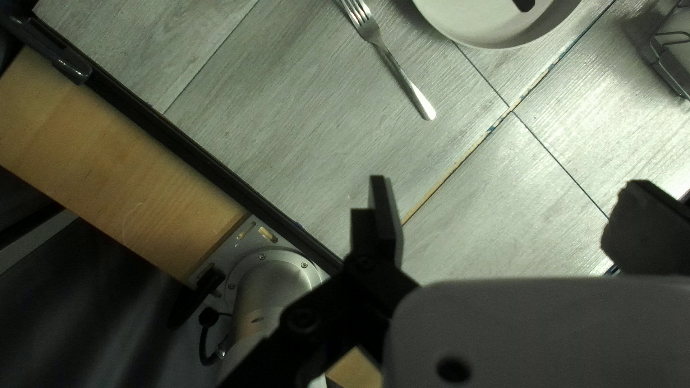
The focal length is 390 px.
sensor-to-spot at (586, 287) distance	7.9 centimetres.
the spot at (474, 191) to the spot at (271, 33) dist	32.4 centimetres.
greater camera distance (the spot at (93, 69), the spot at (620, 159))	The spot at (620, 159).
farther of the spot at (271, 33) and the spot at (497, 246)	The spot at (497, 246).
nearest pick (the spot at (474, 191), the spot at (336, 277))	The spot at (336, 277).
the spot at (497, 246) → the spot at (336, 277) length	49.9 centimetres.
